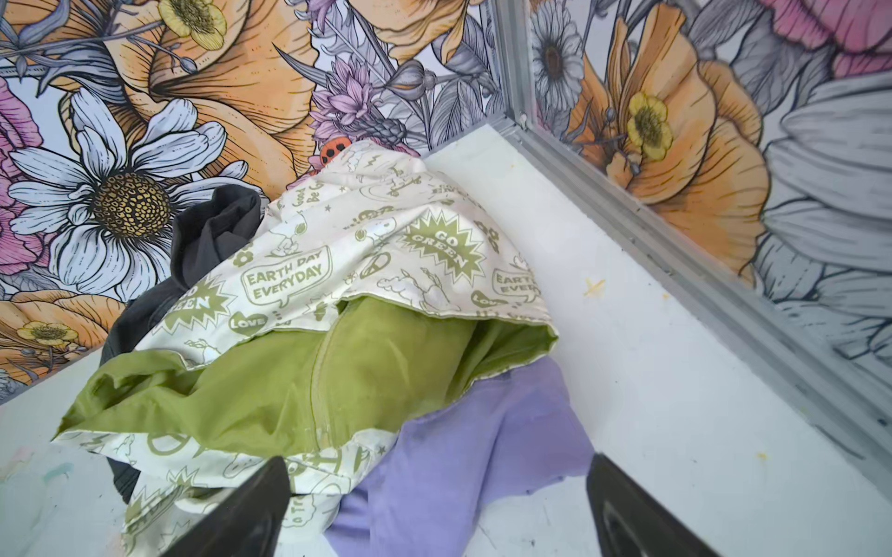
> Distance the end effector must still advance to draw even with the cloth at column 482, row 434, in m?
approximately 0.077 metres
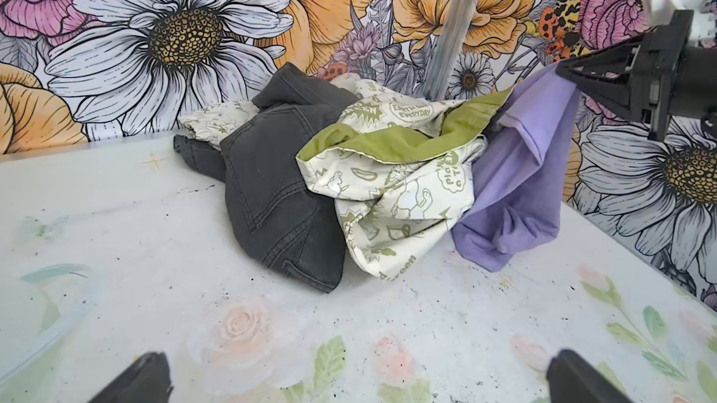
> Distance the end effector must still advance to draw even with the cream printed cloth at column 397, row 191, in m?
approximately 0.273 metres
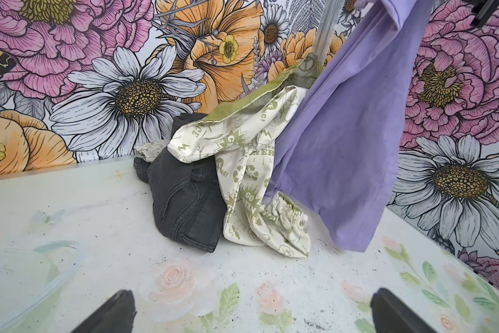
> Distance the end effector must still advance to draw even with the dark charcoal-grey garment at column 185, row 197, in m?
approximately 0.285 metres
